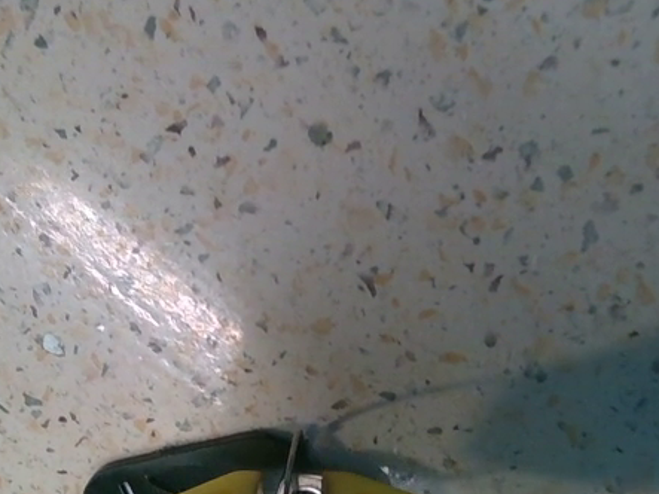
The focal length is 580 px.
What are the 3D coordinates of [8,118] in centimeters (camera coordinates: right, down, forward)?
(-5.4, -2.2, 9.5)

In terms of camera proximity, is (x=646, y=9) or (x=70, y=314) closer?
(x=646, y=9)

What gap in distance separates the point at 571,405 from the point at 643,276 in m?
0.023

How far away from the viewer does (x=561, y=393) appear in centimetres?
9.3

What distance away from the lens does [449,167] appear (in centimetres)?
8.8

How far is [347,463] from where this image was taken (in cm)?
10.1

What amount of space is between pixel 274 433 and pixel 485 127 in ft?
0.201

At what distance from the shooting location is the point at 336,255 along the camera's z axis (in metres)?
0.093

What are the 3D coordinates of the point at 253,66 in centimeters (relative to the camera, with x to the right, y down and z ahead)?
(-1.1, -2.7, 8.8)

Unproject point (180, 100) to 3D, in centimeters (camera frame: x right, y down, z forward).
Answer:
(-2.3, -2.3, 9.1)

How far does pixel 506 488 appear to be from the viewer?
98mm

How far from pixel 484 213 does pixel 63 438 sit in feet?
0.288

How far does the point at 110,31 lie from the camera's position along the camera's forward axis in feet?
0.296

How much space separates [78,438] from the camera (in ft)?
0.351

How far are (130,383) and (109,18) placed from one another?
0.062 meters

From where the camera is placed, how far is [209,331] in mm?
99

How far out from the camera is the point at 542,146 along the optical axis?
8.6 cm

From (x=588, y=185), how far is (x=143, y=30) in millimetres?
70

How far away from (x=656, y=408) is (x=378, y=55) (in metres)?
0.068
